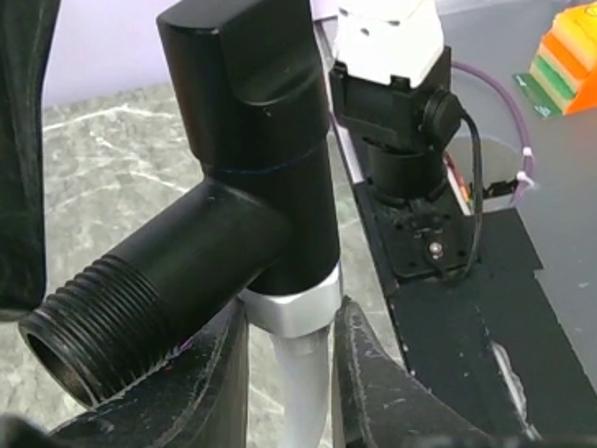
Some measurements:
The 3D distance between the spot at pixel (273, 69) and the spot at pixel (574, 156) comes to fifty-two centimetres.
The z-distance from the camera to the spot at pixel (563, 302) is forty-seven centimetres.
The spot at pixel (589, 250) lies at roughly fifty centimetres from the camera.
Out of the spot at pixel (273, 69) and the spot at pixel (430, 117), the one further from the camera is the spot at pixel (430, 117).
Measured point to point, the spot at pixel (253, 207) and the spot at pixel (563, 302) are forty-one centimetres apart.
The actual distance between the spot at pixel (430, 117) and the spot at pixel (48, 306) is close to thirty-eight centimetres.
